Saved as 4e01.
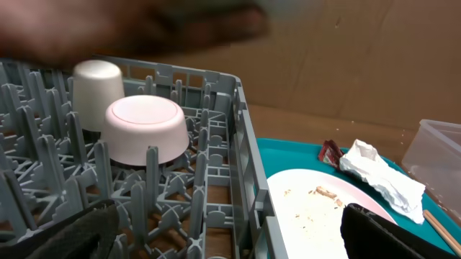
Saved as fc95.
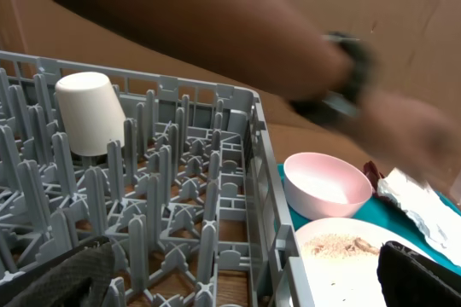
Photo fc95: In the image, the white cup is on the left.
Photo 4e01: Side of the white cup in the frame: left.
